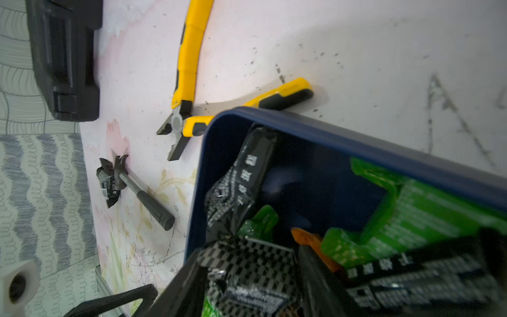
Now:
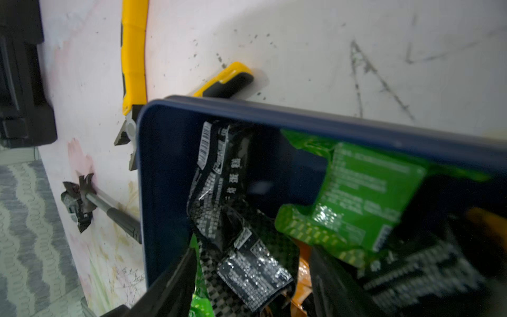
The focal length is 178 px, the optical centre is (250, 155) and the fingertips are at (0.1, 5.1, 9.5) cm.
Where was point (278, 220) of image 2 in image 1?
[325, 242]
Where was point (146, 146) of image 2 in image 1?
[208, 149]
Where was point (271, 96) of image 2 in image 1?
[329, 115]
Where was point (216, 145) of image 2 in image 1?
[269, 156]
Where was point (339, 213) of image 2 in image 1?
[396, 249]
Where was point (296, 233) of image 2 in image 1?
[339, 258]
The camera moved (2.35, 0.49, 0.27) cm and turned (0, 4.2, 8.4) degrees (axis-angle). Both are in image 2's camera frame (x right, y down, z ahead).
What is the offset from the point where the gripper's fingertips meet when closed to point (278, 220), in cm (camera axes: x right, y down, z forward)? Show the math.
Match in image 1: (325, 242)
Lens distortion: small
Without the rotation = (325, 242) rotated by (0, -4.2, -8.4) degrees = (322, 229)
Disparity in x = 322 − 278 = 44 px
Pixels from centre = 322 − 250 = 72 px
Depth = (focal length × move right − pixels from centre × move ahead) ÷ disparity = (178 × 2.35 − 72 × 0.27) ÷ 44 = (418.3 − 19.44) ÷ 44 = 398.86 ÷ 44 = 9.1 cm
Right of the camera ≈ 1.4 cm
Down from the camera ≈ 3.1 cm
From the fingertips = (right, down, depth) − fingertips = (1.4, 3.1, 9.1) − (0.1, 5.1, 9.5) = (1.3, -2.0, -0.4) cm
If I closed now, would that point be between the fingertips? no
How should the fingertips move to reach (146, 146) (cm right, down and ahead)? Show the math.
Match in image 1: (208, 149)
Lens distortion: small
Without the rotation = (208, 149) rotated by (0, -4.2, -8.4) degrees = (194, 156)
Disparity in x = 194 − 146 = 48 px
Pixels from centre = 194 − 250 = -56 px
Depth = (focal length × move right − pixels from centre × move ahead) ÷ disparity = (178 × 2.35 − (-56) × 0.27) ÷ 48 = (418.3 − (-15.12)) ÷ 48 = 433.42 ÷ 48 = 9.0 cm
Right of the camera = (x − centre x) × depth ÷ focal length = (146 − 250) × 9.0 ÷ 178 = -5.3 cm
Down from the camera = (y − centre y) × depth ÷ focal length = (146 − 155) × 9.0 ÷ 178 = -0.5 cm
From the fingertips = (right, down, depth) − fingertips = (-5.3, -0.5, 9.0) − (0.1, 5.1, 9.5) = (-5.4, -5.6, -0.5) cm
If I closed now, would that point be between the fingertips? no
